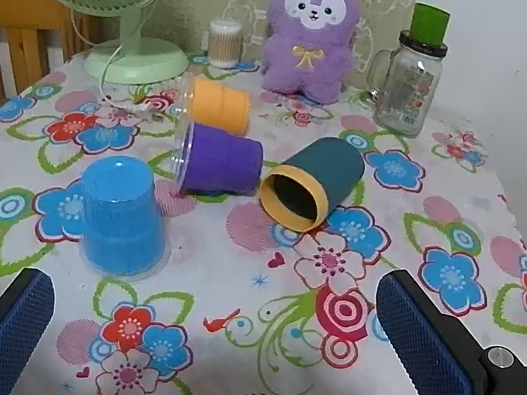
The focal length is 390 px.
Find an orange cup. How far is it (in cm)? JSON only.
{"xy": [221, 107], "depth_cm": 43.7}
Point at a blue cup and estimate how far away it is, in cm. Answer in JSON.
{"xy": [120, 216], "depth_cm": 26.1}
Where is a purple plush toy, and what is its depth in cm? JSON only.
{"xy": [310, 30], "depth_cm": 52.8}
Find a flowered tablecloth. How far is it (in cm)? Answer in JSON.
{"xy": [281, 362], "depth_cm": 24.6}
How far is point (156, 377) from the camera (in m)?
0.230
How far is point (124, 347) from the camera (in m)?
0.246
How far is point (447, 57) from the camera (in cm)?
56.9
